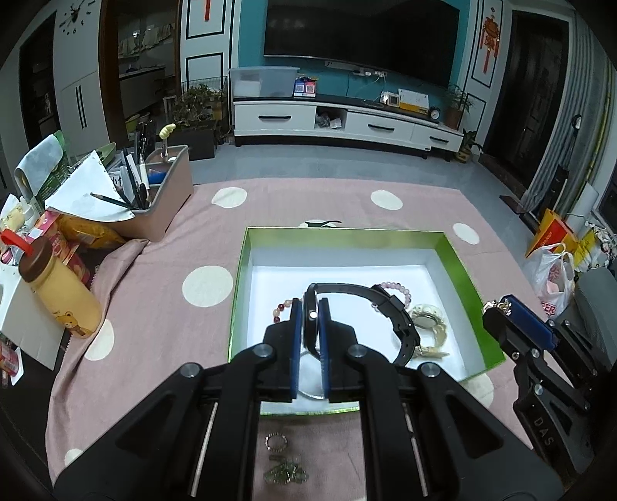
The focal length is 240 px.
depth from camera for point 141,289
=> 0.273 m
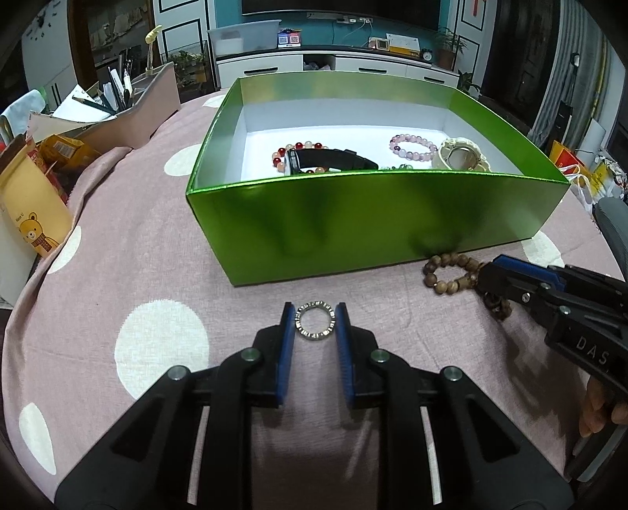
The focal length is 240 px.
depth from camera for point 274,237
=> 0.108 m
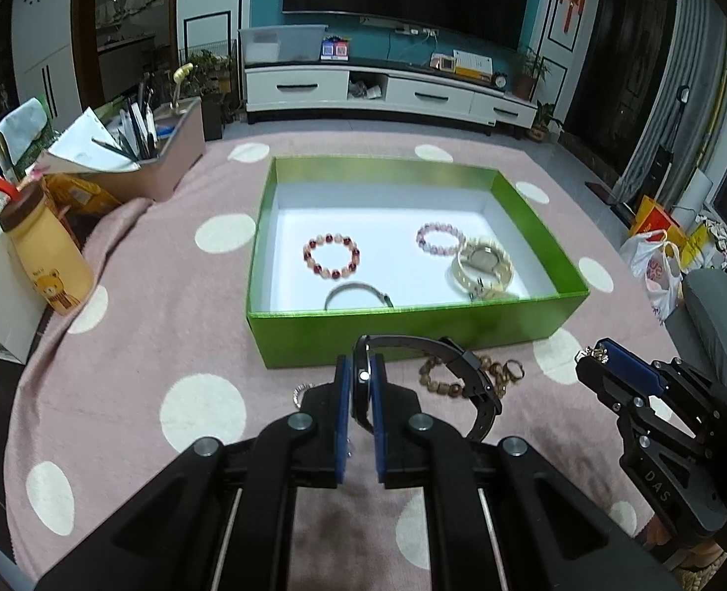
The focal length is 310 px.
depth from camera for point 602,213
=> 1.444 m
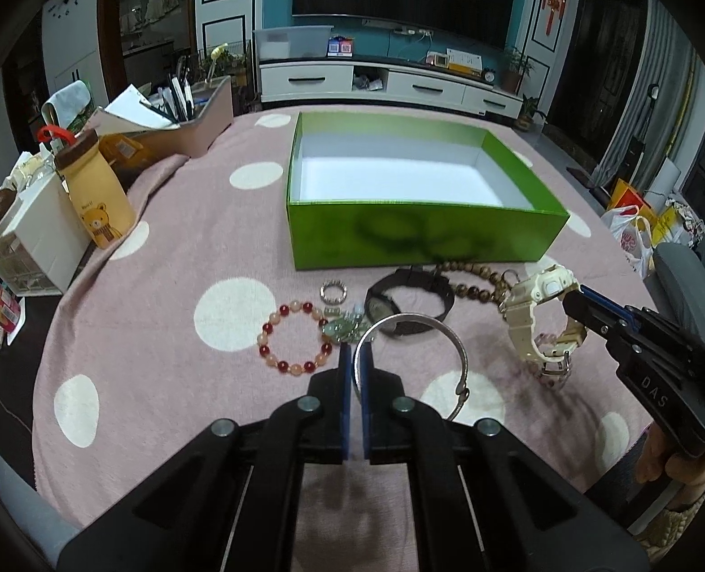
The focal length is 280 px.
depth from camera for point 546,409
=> 0.172 m
